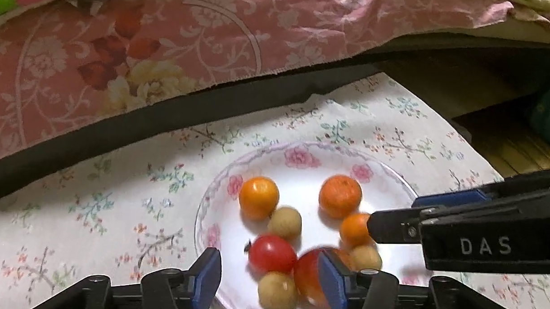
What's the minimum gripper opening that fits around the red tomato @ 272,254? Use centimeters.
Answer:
Approximately 3.3 centimeters.
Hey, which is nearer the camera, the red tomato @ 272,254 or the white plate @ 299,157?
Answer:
I'd say the red tomato.
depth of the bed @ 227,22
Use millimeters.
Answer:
It's roughly 297 millimeters from the lens.
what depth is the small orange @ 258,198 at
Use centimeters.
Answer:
About 25.4 centimeters from the camera.
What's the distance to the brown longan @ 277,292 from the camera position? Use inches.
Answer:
It's 8.3 inches away.
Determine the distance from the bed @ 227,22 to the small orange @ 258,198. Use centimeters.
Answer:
Somewhere around 17.4 centimeters.
